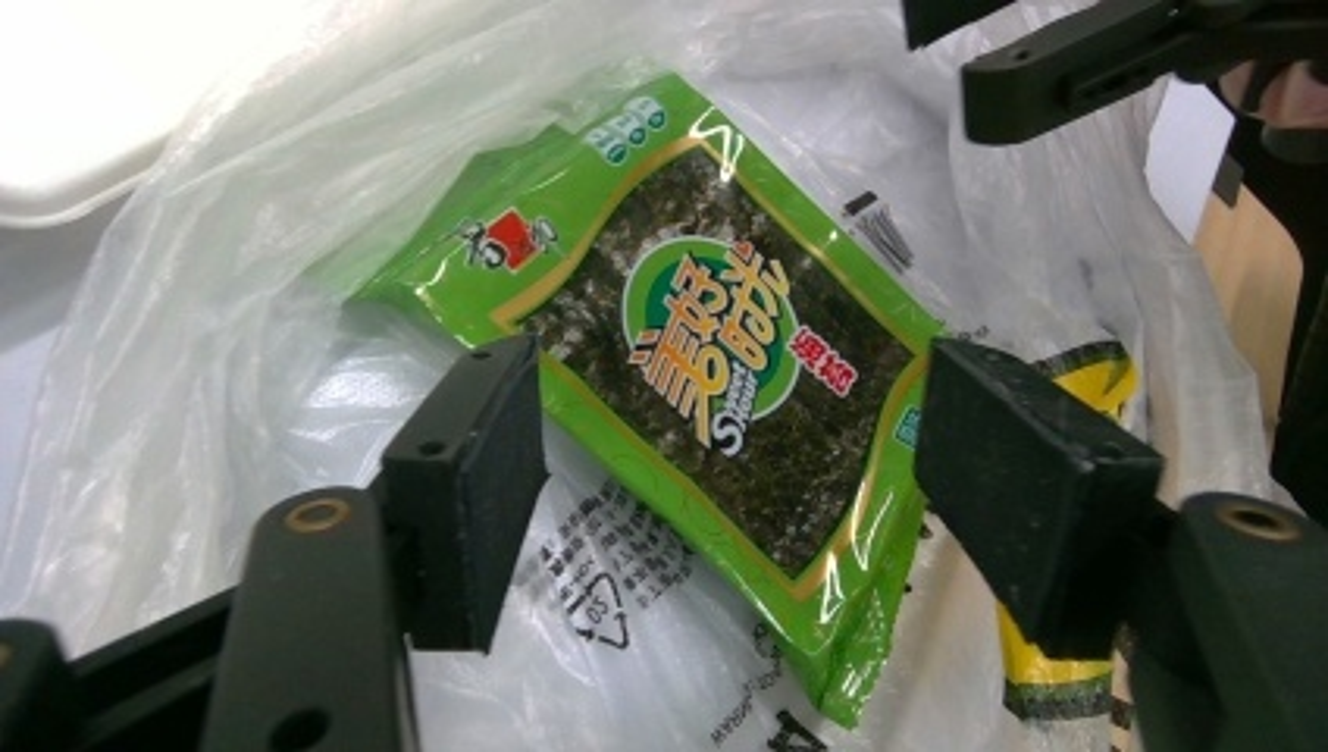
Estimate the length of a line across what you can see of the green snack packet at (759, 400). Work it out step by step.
Physical size ≈ 14.3 cm
Edges: (488, 154), (912, 539)
Size in the image = √((912 − 488)² + (539 − 154)²) = 573 px
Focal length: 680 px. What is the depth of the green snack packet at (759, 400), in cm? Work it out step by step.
Depth = focal length × physical size ÷ size in the image = 680 × 14.3 ÷ 573 = 17.0 cm
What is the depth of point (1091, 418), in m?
0.08
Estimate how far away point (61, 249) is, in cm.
13.7
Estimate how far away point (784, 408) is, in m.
0.17
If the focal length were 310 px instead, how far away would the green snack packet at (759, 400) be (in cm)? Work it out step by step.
Depth = focal length × physical size ÷ size in the image = 310 × 14.3 ÷ 573 = 7.7 cm
